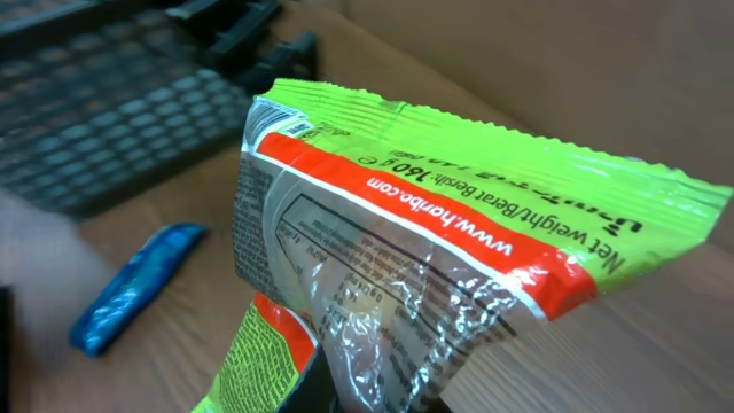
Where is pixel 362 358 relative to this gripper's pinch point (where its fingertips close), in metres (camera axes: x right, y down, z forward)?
(0.000, -0.006, -0.026)

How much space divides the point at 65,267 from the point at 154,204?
0.461 feet

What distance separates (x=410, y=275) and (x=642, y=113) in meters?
0.499

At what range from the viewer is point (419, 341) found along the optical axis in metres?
0.066

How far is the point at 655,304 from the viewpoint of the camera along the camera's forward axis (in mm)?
393

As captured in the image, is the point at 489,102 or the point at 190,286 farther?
the point at 489,102

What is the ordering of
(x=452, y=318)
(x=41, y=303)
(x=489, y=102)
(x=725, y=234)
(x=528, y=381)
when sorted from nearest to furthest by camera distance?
(x=452, y=318), (x=528, y=381), (x=725, y=234), (x=41, y=303), (x=489, y=102)

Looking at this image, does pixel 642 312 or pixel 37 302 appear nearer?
pixel 642 312

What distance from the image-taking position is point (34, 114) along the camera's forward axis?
421mm

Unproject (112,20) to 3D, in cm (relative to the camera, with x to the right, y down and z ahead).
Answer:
(-27.0, -19.9, 39.7)

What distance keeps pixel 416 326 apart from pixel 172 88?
0.534 m

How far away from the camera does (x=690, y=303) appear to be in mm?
390

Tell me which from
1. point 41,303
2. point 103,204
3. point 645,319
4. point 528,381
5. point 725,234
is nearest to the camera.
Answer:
point 528,381

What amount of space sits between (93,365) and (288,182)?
0.469 metres

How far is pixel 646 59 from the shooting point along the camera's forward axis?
40.5 centimetres

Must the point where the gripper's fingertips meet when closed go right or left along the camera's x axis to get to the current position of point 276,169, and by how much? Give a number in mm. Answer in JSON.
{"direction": "left", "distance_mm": 25}

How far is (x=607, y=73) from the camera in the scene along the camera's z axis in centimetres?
44.8

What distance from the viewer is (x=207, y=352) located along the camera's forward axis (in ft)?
1.361

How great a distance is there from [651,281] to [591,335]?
0.337 ft

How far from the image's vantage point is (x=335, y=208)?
0.090m

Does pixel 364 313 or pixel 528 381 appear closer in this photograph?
pixel 364 313

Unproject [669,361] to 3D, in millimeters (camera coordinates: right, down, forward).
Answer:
(296, 152, 357)

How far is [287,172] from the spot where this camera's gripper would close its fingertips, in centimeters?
5.0

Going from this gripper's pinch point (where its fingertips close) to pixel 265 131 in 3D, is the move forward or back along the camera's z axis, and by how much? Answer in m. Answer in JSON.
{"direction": "forward", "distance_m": 0.024}

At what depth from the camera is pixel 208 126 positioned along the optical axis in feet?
1.866

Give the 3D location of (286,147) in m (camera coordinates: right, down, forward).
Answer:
(-0.023, -0.017, 0.112)

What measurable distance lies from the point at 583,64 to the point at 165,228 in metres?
0.583
